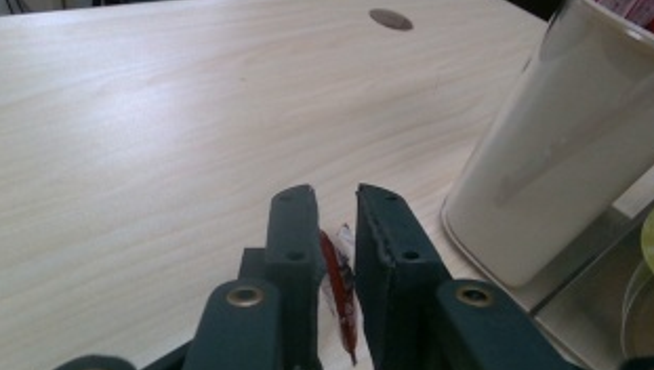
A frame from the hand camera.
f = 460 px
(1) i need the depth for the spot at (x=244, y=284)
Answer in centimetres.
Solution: Along the camera's viewing axis, the spot at (x=244, y=284) is 7 cm out.
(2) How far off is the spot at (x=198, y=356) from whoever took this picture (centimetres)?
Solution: Measured from the camera, the spot at (x=198, y=356) is 6 cm away.
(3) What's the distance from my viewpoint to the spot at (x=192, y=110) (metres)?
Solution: In this image, the depth of the spot at (x=192, y=110) is roughly 0.29 m.
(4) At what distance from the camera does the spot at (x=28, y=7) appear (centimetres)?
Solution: In this image, the depth of the spot at (x=28, y=7) is roughly 136 cm.
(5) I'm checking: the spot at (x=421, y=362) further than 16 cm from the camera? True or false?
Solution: false
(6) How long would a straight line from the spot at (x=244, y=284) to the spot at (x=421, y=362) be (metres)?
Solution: The actual distance between the spot at (x=244, y=284) and the spot at (x=421, y=362) is close to 0.03 m.
